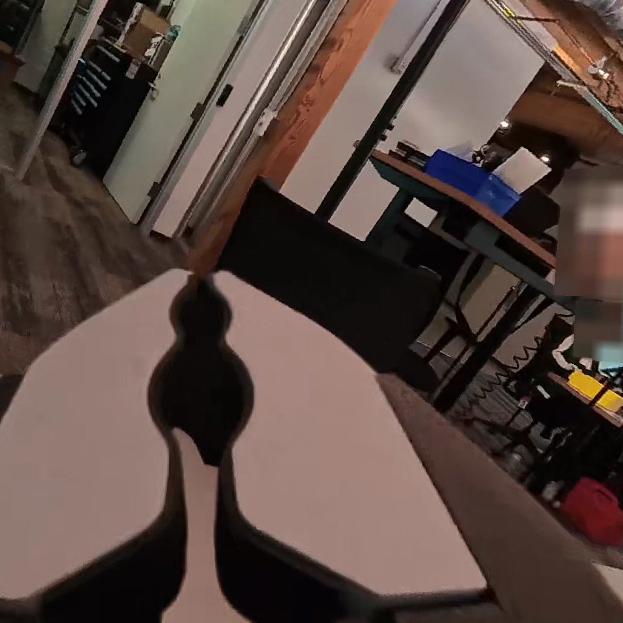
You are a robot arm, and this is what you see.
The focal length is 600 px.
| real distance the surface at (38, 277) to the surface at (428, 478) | 276 cm |
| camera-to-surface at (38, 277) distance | 253 cm |
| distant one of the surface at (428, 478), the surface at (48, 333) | the surface at (48, 333) |
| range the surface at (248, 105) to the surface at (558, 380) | 276 cm |
